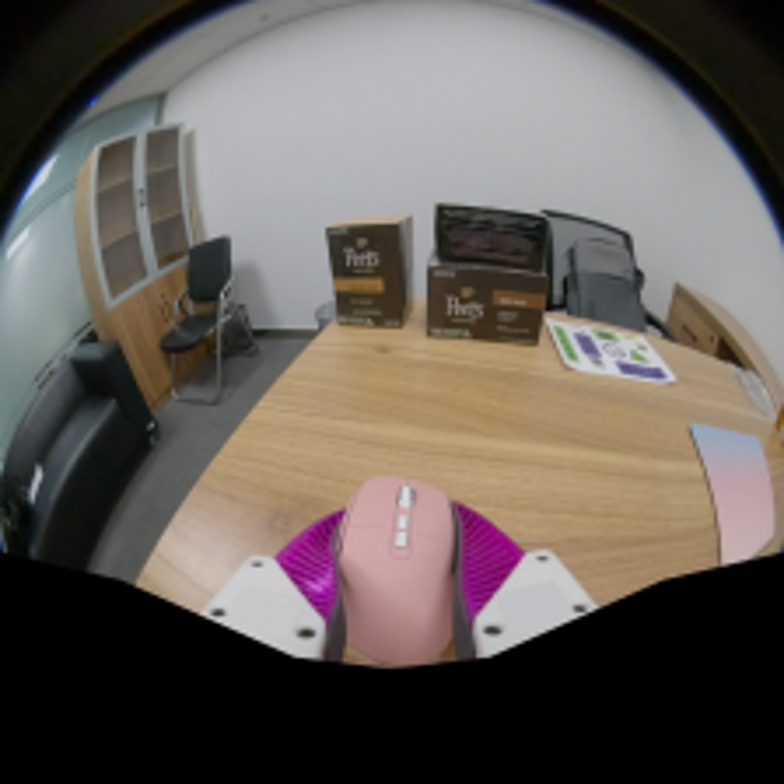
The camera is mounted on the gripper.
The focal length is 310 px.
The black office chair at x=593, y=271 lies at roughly 83 centimetres from the camera.
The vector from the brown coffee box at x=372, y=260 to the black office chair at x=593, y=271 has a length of 89 centimetres.
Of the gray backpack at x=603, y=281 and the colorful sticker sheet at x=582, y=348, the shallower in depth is the colorful sticker sheet.
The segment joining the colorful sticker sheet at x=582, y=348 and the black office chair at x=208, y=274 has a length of 190 centimetres.
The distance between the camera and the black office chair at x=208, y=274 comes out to 150 centimetres.
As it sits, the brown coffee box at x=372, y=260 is 14 centimetres tall.
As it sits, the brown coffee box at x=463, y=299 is 9 centimetres tall.
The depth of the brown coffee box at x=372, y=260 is 36 centimetres.
